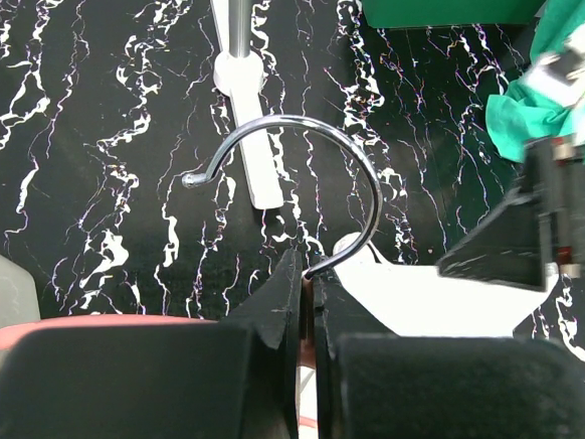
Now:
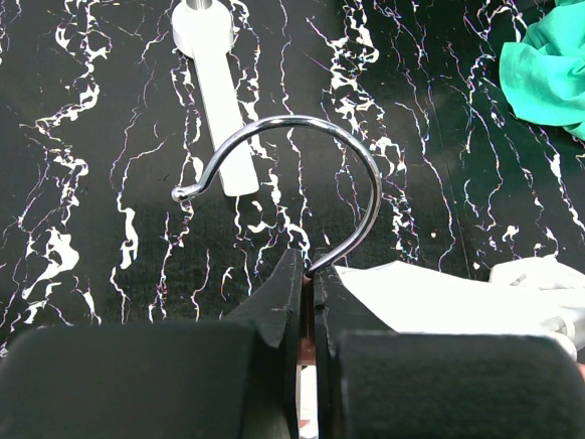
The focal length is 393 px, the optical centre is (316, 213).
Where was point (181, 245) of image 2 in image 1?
[215, 249]
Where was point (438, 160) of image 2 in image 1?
[434, 189]
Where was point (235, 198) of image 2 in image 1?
[262, 212]
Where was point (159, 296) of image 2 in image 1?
[195, 291]
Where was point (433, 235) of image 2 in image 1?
[430, 251]
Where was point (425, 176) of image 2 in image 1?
[423, 202]
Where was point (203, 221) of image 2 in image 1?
[234, 230]
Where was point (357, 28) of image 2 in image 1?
[366, 78]
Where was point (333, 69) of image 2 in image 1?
[345, 111]
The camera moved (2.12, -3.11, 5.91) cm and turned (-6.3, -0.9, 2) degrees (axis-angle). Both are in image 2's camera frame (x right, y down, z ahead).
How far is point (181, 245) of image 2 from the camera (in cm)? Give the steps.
Same point in image 1: (215, 249)
Lens distortion: small
With the camera's turn undone = (215, 249) rotated by (6.3, 0.9, -2) degrees = (223, 209)
Disparity in x = 223 - 181 = 42 px
Pixels from centre = 223 - 316 = -93 px
Depth = (focal length * move right - pixels from centre * move ahead) / disparity = (393 * 2.12 - (-93) * 5.91) / 42 = (833.16 - (-549.63)) / 42 = 1382.79 / 42 = 32.9 cm
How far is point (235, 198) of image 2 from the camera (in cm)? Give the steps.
Same point in image 1: (262, 212)
Lens distortion: small
With the camera's turn undone = (262, 212) rotated by (6.3, 0.9, -2) degrees = (267, 170)
Disparity in x = 267 - 235 = 32 px
Pixels from centre = 267 - 316 = -49 px
Depth = (focal length * move right - pixels from centre * move ahead) / disparity = (393 * 2.12 - (-49) * 5.91) / 32 = (833.16 - (-289.59)) / 32 = 1122.75 / 32 = 35.1 cm
